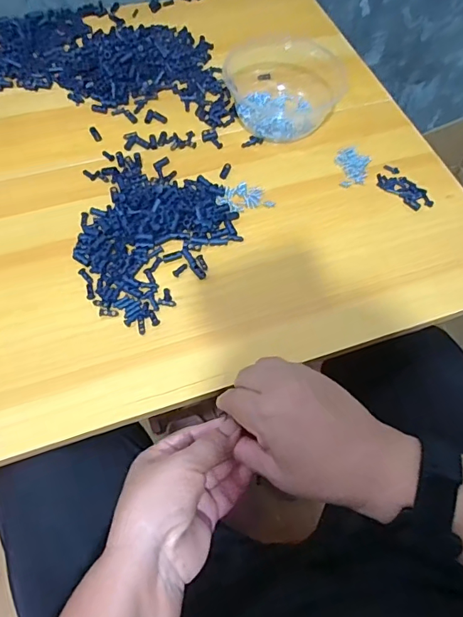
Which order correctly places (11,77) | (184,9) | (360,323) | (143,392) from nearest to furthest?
(143,392), (360,323), (11,77), (184,9)

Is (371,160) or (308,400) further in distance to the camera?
(371,160)

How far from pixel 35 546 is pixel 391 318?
359 mm

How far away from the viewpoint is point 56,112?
54.6 cm

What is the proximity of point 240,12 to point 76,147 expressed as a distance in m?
0.361

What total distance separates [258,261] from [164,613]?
30.1cm

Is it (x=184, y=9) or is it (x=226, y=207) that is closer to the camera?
(x=226, y=207)

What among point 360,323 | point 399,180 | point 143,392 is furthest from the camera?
point 399,180

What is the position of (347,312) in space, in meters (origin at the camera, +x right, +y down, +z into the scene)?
(0.113, 0.004, 0.440)

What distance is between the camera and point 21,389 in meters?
0.381

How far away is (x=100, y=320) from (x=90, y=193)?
15.2 centimetres

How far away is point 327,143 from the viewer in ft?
1.747

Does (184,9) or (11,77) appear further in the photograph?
(184,9)

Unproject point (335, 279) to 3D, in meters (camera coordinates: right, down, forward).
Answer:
(0.105, -0.030, 0.461)

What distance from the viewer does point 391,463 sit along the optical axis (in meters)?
0.273

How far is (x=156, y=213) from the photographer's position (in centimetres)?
45.2

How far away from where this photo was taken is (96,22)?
25.05 inches

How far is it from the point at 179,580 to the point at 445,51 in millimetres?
1145

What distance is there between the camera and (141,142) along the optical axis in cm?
52.2

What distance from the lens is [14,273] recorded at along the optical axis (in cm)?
42.4

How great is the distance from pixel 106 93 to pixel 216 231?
25.0cm

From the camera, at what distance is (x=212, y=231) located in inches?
18.09

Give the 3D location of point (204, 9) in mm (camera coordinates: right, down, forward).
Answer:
(-41, -445, 676)
